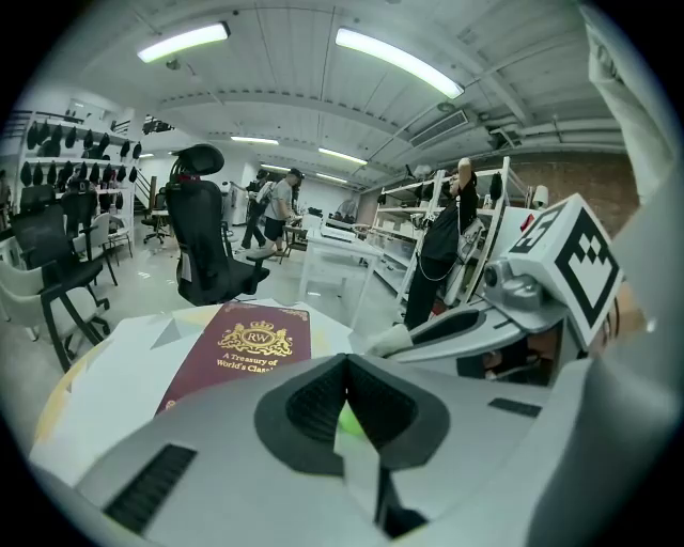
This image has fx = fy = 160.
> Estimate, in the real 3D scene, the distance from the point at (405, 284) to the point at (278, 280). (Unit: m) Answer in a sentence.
I'd say 1.80m.
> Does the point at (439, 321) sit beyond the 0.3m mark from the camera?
No
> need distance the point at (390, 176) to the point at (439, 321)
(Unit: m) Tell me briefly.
About 5.21m.
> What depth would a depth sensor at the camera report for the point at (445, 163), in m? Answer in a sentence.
The point at (445, 163) sits about 2.26m away.
